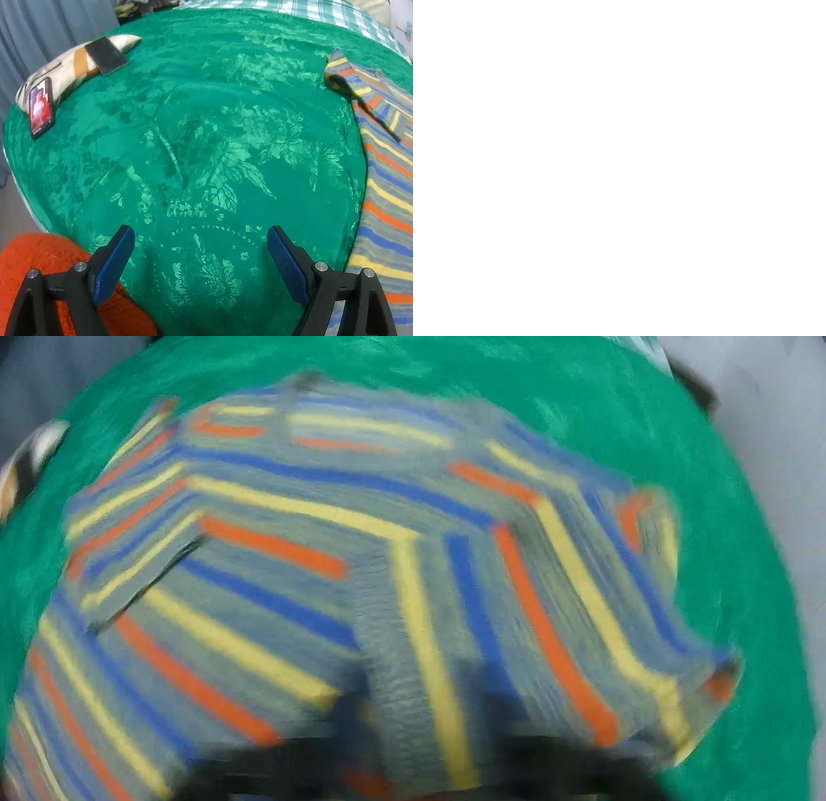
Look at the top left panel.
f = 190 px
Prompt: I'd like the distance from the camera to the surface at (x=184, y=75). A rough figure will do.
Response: Its depth is about 258 millimeters.

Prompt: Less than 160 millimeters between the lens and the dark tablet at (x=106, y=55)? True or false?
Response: False

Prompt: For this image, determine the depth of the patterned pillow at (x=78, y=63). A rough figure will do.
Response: Estimated at 338 millimeters.

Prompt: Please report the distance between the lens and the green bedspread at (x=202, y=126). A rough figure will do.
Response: 192 millimeters or so.

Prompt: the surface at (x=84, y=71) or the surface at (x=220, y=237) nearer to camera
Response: The surface at (x=220, y=237) is closer.

